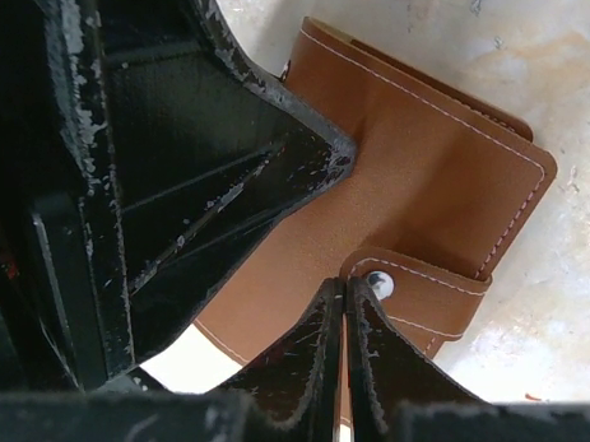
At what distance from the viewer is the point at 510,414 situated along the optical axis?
0.032 m

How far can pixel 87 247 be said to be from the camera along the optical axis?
7.5cm

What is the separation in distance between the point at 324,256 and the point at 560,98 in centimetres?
7.9

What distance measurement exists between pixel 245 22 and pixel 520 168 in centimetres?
9.1

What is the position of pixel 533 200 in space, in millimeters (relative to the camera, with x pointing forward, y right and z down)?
(136, 61, -5)

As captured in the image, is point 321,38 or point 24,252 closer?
point 24,252

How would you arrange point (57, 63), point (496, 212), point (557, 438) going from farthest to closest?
1. point (496, 212)
2. point (57, 63)
3. point (557, 438)

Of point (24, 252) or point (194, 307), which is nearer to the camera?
point (24, 252)

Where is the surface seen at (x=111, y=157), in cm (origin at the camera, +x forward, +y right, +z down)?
(6.8, -2.1, -0.8)

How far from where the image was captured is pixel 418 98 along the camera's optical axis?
5.49 inches

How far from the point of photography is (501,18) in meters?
0.139

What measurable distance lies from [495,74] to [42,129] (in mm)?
116

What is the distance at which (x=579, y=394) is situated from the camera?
162 millimetres

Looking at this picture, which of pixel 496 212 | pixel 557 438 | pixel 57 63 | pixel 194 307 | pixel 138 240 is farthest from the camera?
pixel 496 212

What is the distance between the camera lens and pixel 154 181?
96 millimetres

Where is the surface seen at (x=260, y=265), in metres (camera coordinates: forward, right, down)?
(0.172, -0.010, 0.014)

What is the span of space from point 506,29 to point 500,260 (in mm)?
66

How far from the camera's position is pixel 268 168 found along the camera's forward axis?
0.393ft

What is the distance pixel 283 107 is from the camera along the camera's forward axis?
105 mm

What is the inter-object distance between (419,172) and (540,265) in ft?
0.157

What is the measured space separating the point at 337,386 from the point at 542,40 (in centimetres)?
10.6

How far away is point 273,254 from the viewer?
6.65 inches

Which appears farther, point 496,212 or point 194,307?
point 496,212
